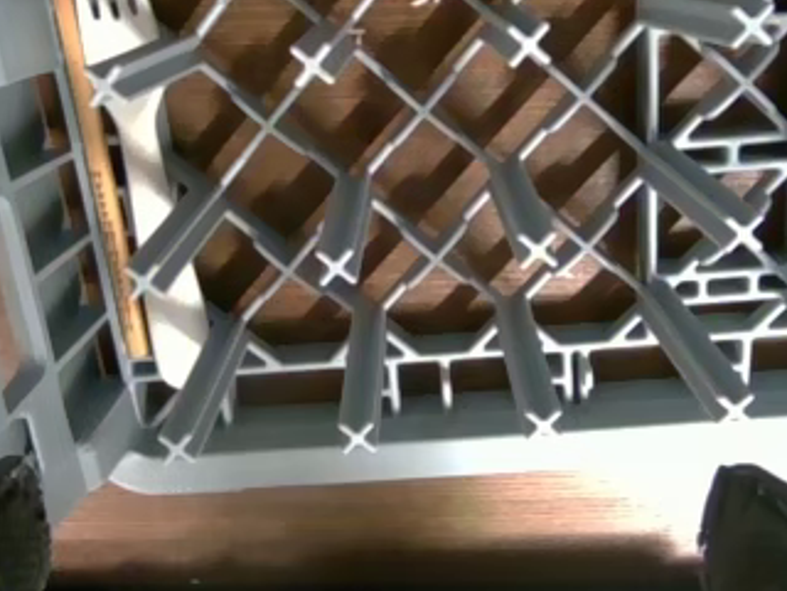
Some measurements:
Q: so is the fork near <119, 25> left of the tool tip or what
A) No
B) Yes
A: B)
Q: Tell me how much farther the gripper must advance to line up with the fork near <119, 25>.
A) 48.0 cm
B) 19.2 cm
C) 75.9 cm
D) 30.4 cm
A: B)
